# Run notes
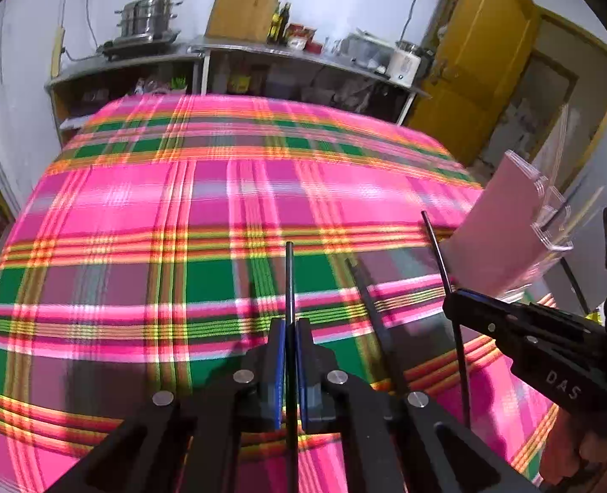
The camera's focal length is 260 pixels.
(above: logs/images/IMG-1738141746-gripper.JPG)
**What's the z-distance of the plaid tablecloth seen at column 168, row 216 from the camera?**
Roughly 20.1 cm from the viewpoint.

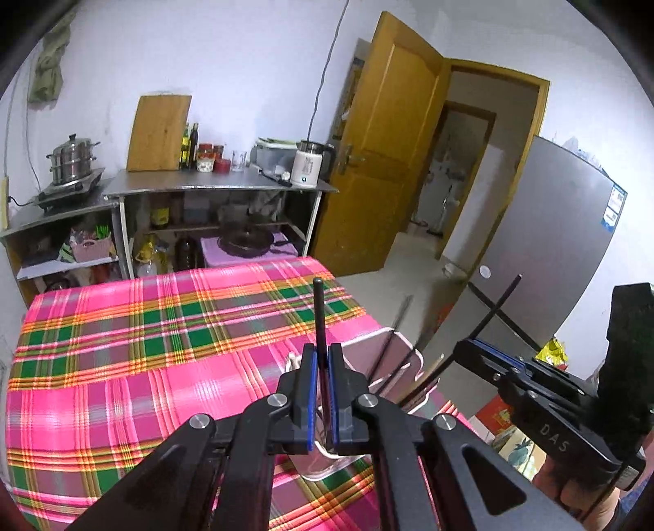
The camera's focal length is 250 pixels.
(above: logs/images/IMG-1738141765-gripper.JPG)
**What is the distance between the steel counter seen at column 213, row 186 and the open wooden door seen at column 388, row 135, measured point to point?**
About 113.4 cm.

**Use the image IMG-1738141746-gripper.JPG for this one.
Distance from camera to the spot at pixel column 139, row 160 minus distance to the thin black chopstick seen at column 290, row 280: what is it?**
9.4 cm farther.

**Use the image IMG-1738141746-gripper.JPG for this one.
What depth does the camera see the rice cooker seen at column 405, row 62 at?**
95.6 cm, roughly.

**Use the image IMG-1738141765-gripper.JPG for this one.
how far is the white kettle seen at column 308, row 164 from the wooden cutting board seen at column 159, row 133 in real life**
84.9 cm

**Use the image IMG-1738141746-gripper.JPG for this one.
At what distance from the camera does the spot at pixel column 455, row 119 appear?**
The depth is 136.0 cm.

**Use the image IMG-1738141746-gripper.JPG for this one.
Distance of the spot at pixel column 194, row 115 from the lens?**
Depth: 33.6 cm.

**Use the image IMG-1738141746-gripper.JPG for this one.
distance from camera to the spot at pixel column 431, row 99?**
Its depth is about 121.5 cm.

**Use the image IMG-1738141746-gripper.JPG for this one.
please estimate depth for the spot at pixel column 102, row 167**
21.9 cm.

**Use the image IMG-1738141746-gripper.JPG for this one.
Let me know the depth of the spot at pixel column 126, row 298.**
14.7 cm.

